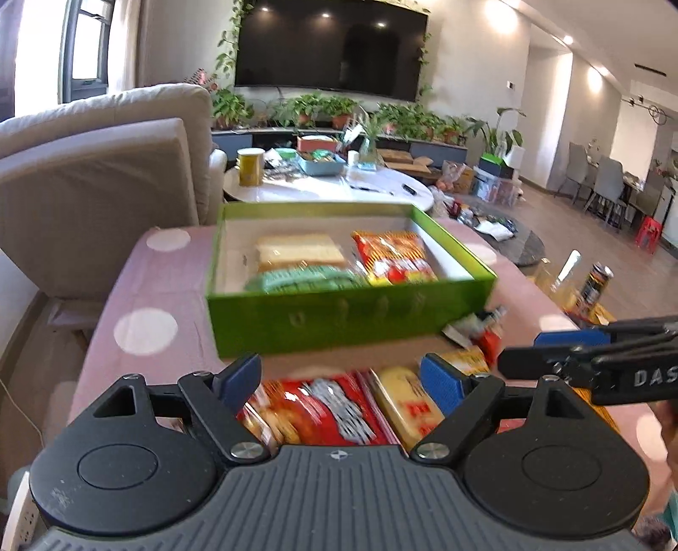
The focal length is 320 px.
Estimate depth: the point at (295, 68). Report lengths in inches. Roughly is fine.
80 inches
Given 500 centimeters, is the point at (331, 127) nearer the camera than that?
yes
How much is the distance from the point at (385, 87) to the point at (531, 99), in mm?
2155 millimeters
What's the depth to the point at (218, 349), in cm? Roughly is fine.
25 centimeters
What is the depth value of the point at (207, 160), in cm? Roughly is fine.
61 centimeters
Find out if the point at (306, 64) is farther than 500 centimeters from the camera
no
